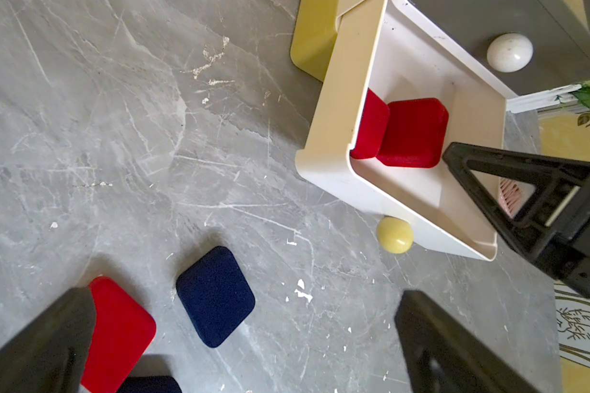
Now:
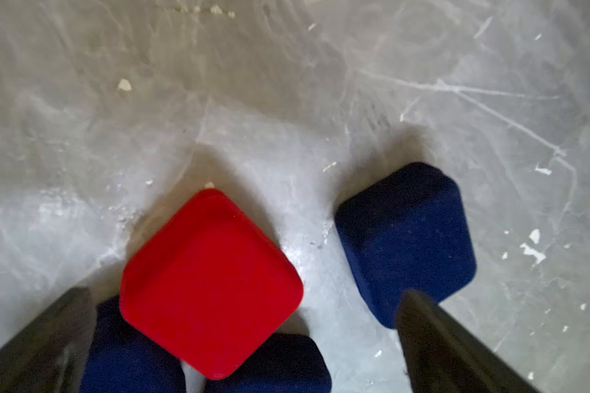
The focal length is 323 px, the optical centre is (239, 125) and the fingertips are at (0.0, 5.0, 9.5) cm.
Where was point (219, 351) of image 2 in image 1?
[108, 378]
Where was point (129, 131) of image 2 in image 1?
[55, 249]
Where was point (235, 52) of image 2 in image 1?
[113, 201]
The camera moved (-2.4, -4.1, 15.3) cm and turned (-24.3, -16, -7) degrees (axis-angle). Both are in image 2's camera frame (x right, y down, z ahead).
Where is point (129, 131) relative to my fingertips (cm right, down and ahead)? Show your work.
In image 1: (55, 249)
Lens distortion: small, but non-square pixels can throw off triangulation
Estimated depth ≈ 12.3 cm
Right of the camera = (x − centre x) × depth ÷ focal length = (129 − 239) × 12.3 ÷ 323 = -4.2 cm
Down from the camera = (y − centre y) × depth ÷ focal length = (131 − 125) × 12.3 ÷ 323 = 0.2 cm
Offset = (right, down, depth) − fingertips = (-4.2, 0.2, 12.3) − (0.0, 5.0, 9.5) = (-4.2, -4.8, 2.8) cm
Is that point where the fingertips would close? no
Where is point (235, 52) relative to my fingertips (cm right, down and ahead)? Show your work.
In image 1: (113, 201)
Lens distortion: small, but non-square pixels can throw off triangulation
Estimated depth ≈ 12.5 cm
Right of the camera = (x − centre x) × depth ÷ focal length = (235 − 239) × 12.5 ÷ 323 = -0.2 cm
Down from the camera = (y − centre y) × depth ÷ focal length = (52 − 125) × 12.5 ÷ 323 = -2.8 cm
Offset = (right, down, depth) − fingertips = (-0.2, -2.8, 12.5) − (0.0, 5.0, 9.5) = (-0.2, -7.8, 3.0) cm
Is that point where the fingertips would close? no
